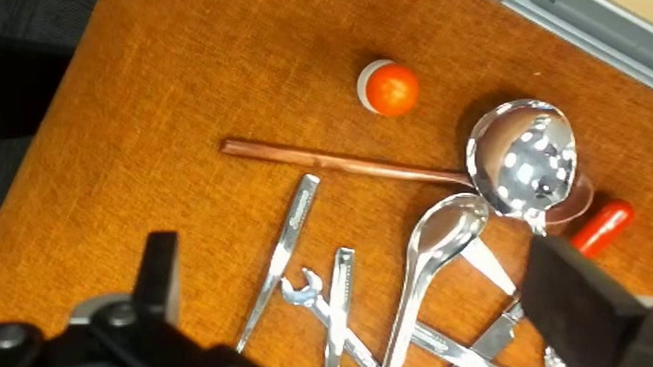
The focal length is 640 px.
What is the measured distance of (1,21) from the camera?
86.7 cm

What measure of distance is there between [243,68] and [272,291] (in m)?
0.149

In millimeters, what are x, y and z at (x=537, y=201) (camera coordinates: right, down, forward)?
(116, 10, 375)

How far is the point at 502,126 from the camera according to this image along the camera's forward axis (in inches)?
14.64

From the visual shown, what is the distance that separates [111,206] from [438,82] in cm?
23.2

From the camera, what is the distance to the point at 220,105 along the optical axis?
40.9 centimetres

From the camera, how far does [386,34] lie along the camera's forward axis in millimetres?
389

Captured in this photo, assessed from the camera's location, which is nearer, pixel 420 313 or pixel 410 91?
pixel 410 91

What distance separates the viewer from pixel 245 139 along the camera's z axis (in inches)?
16.23

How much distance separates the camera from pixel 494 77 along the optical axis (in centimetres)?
39.1

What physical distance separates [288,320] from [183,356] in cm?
33.7

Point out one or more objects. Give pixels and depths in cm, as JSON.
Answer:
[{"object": "round-bowled spoon", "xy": [523, 160], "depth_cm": 36.5}, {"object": "brown stick", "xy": [341, 163], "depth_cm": 40.5}, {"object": "oval-bowled spoon", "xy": [415, 273], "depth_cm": 40.6}]

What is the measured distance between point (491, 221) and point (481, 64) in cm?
9.6

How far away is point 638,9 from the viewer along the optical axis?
0.905 ft

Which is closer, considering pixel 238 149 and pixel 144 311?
pixel 144 311

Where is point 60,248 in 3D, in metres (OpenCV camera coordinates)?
(-0.192, 0.047, 0.439)

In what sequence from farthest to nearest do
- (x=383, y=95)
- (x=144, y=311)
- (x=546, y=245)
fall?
(x=383, y=95) > (x=546, y=245) > (x=144, y=311)

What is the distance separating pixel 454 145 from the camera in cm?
40.2
